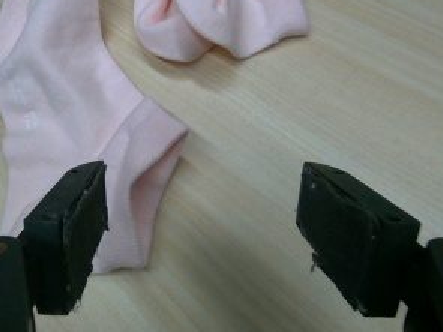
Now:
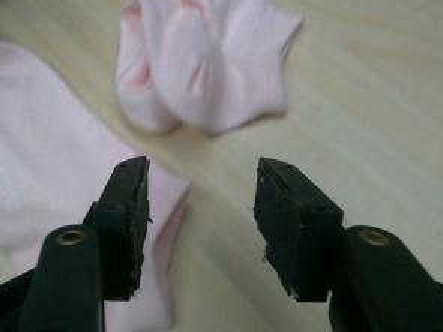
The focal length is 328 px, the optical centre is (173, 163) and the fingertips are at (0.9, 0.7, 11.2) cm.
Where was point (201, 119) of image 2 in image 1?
[228, 40]
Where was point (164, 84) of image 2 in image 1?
[190, 4]
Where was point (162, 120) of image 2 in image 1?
[189, 48]
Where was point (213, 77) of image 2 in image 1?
[234, 0]
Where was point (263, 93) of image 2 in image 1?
[285, 15]
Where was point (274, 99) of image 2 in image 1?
[296, 20]
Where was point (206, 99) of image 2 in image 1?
[231, 20]
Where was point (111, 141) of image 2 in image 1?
[127, 89]
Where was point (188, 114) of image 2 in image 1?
[215, 33]
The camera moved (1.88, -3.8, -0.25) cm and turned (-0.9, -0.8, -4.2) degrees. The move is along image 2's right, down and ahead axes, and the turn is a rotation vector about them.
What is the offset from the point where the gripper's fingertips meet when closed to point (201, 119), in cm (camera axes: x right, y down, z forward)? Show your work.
Same point in image 1: (228, 40)
Lens distortion: small
Without the rotation = (228, 40) rotated by (0.9, 0.8, 4.2) degrees = (242, 38)
Parallax in y = 38 - 119 = -81 px
Pixels from centre = 38 - 163 = -125 px
Depth = (focal length · move down - pixels from centre · move ahead) / parallax = (328 · (-3.8) - (-125) · (-0.25)) / (-81) = (-1246.4 - 31.25) / (-81) = -1277.65 / (-81) = 15.8 cm
Right of the camera = (x - centre x) · depth / focal length = (201 - 173) · 15.8 / 328 = 1.3 cm
Down from the camera = (y - centre y) · depth / focal length = (119 - 163) · 15.8 / 328 = -2.1 cm
Offset = (right, down, depth) - fingertips = (1.3, -2.1, 15.8) - (0.9, 0.7, 11.2) = (0.4, -2.8, 4.6) cm
Between the fingers? no
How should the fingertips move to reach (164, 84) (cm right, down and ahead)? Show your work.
Same point in image 1: (190, 4)
Lens distortion: small
Without the rotation = (190, 4) rotated by (0.9, 0.8, 4.2) degrees = (207, -1)
Parallax in y = -1 - 84 = -85 px
Pixels from centre = -1 - 163 = -164 px
Depth = (focal length · move down - pixels from centre · move ahead) / parallax = (328 · (-3.8) - (-164) · (-0.25)) / (-85) = (-1246.4 - 41) / (-85) = -1287.4 / (-85) = 15.1 cm
Right of the camera = (x - centre x) · depth / focal length = (164 - 173) · 15.1 / 328 = -0.4 cm
Down from the camera = (y - centre y) · depth / focal length = (84 - 163) · 15.1 / 328 = -3.6 cm
Offset = (right, down, depth) - fingertips = (-0.4, -3.6, 15.1) - (0.9, 0.7, 11.2) = (-1.3, -4.3, 3.9) cm
Between the fingers? no
